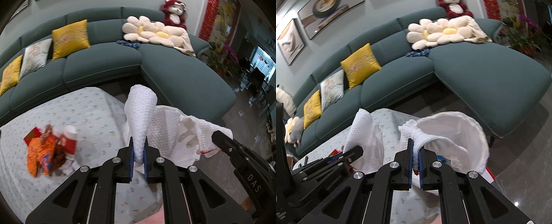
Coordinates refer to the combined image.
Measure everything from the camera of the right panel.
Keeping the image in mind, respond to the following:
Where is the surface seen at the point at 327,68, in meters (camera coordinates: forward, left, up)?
(1.177, 1.178, 0.596)

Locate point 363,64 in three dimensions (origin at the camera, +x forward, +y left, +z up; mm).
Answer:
(1095, 547, 514)

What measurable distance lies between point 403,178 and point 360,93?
106.7cm

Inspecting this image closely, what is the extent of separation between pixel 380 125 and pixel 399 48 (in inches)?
42.90

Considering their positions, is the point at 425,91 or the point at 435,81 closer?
the point at 435,81

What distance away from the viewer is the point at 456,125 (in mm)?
384

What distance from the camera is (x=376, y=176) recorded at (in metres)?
0.065

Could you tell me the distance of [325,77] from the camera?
122.0 centimetres

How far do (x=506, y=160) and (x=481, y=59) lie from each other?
27.02 inches

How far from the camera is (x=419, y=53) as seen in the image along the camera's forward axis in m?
1.023

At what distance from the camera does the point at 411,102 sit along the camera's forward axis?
49.32 inches

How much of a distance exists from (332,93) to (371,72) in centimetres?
52.0

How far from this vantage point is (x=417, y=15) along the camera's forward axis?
1129 millimetres

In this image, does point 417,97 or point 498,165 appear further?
point 417,97

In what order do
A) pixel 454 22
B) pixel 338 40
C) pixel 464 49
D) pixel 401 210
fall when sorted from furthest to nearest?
1. pixel 338 40
2. pixel 454 22
3. pixel 464 49
4. pixel 401 210

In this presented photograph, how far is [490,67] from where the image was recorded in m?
0.557

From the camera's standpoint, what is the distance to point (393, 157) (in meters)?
0.363
